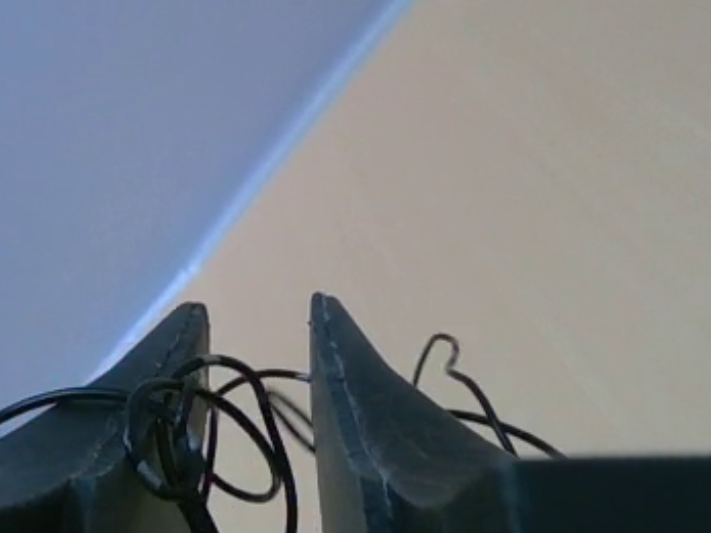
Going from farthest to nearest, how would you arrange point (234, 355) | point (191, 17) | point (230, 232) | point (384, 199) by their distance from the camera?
point (230, 232) → point (191, 17) → point (234, 355) → point (384, 199)

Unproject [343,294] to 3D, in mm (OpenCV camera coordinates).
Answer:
(-8, 15, 467)

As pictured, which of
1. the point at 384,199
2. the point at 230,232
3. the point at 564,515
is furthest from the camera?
the point at 230,232

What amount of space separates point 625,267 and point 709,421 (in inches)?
2.84

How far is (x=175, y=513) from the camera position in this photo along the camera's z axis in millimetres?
111

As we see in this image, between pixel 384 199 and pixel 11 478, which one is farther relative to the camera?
pixel 384 199

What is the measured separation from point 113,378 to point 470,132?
362mm

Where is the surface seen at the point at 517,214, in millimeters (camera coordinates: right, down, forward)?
(74, -24, 380)

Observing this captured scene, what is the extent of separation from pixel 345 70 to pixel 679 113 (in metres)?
0.33

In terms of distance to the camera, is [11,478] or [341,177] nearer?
[11,478]

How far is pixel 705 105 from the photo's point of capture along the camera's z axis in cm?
32.1

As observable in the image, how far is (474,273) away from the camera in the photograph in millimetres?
384

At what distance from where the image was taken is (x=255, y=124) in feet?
2.09

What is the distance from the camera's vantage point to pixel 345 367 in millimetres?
109

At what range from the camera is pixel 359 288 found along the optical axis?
456mm

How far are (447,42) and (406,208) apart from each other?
4.95 inches

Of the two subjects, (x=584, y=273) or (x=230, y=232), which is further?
(x=230, y=232)

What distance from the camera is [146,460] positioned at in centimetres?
9.0

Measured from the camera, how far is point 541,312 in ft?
1.11

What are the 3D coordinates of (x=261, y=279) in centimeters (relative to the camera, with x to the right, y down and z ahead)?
(-6.6, 0.9, 56.0)

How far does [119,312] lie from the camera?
70.2 cm

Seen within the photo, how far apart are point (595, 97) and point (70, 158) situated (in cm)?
41.0

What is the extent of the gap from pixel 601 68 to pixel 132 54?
35.2 cm
